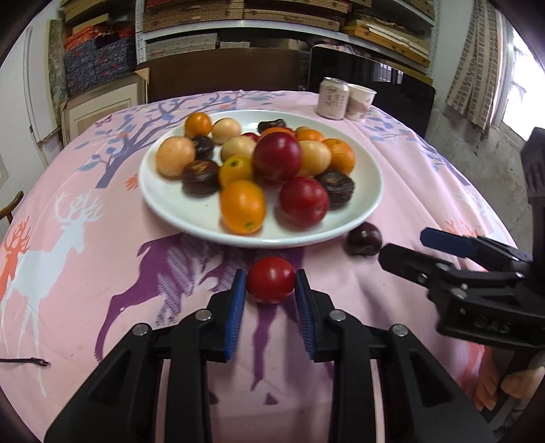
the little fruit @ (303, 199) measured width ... 3.5 cm
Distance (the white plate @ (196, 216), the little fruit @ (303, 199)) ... 9.0 cm
